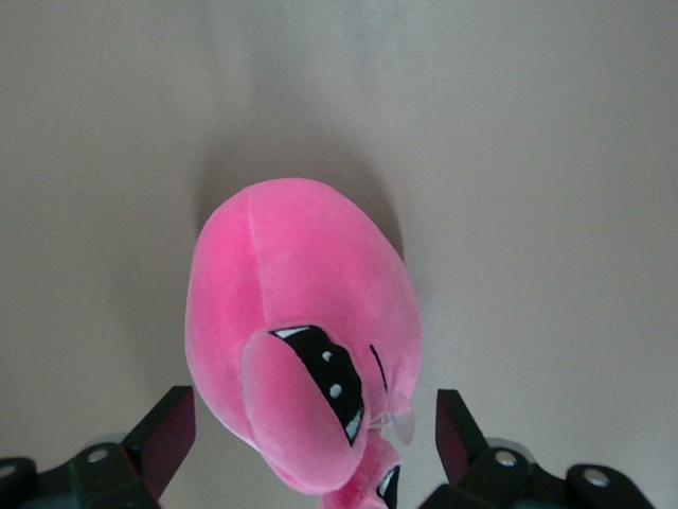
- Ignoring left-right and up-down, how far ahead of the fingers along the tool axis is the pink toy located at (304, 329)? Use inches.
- About 1.0 inches, forward only.
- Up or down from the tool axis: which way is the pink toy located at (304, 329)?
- Move the gripper up.
